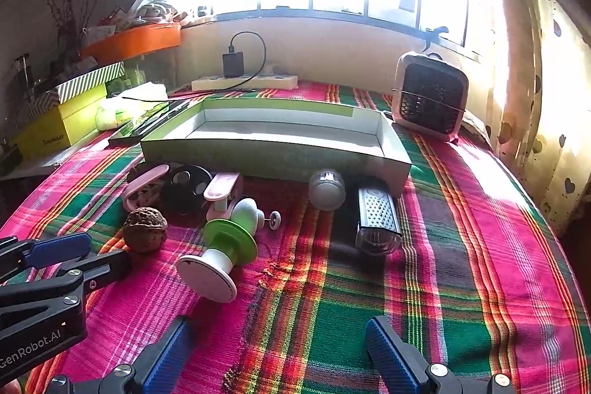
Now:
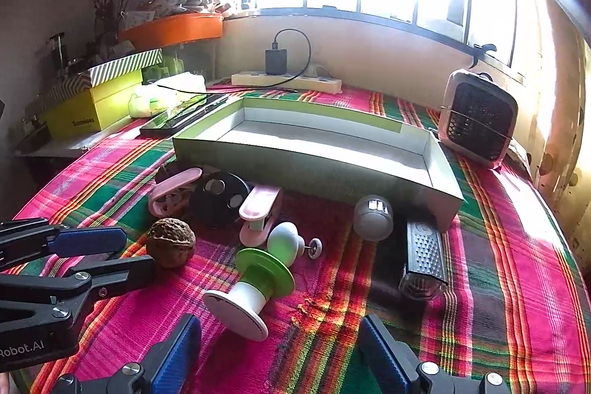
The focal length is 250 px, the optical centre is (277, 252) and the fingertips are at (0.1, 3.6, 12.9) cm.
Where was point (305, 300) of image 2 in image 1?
[269, 265]
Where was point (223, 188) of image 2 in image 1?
[188, 178]
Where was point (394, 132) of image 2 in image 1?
[347, 116]
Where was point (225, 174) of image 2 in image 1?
[190, 166]
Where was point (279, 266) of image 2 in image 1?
[242, 232]
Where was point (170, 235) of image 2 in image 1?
[144, 220]
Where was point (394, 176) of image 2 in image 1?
[344, 150]
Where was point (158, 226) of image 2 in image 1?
[133, 215]
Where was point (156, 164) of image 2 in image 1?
[126, 169]
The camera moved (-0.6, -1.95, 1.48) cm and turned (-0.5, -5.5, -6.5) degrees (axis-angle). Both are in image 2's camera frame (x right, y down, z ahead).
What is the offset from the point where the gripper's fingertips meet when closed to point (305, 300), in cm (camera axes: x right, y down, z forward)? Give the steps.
Same point in image 1: (269, 265)
Lens distortion: small
Corrected for the turn = (269, 265) rotated by (0.5, 5.5, 6.5) degrees = (292, 263)
Shift in y = 263 − 300 = -37 px
Pixels from centre = 263 − 252 = 11 px
Depth = (focal length × move down − pixels from centre × move ahead) / shift = (250 × (-1.95) − 11 × 1.48) / (-37) = (-487.5 − 16.28) / (-37) = -503.78 / (-37) = 13.6 cm
Right of the camera = (x − centre x) × depth / focal length = (305 − 277) × 13.6 / 250 = 1.5 cm
Down from the camera = (y − centre y) × depth / focal length = (300 − 252) × 13.6 / 250 = 2.6 cm
Offset = (right, down, depth) − fingertips = (1.5, 2.6, 13.6) − (0.1, 3.6, 12.9) = (1.4, -1.0, 0.7) cm
Would closing now pinch that exact spot? maybe
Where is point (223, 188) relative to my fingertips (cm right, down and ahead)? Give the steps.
Same point in image 1: (188, 178)
Lens distortion: too large to triangulate
Estimated depth ≈ 15.8 cm
Right of the camera ≈ -3.5 cm
Down from the camera ≈ -4.2 cm
Offset = (right, down, depth) − fingertips = (-3.5, -4.2, 15.8) − (0.1, 3.6, 12.9) = (-3.6, -7.8, 2.9) cm
Would closing now pinch that exact spot? no
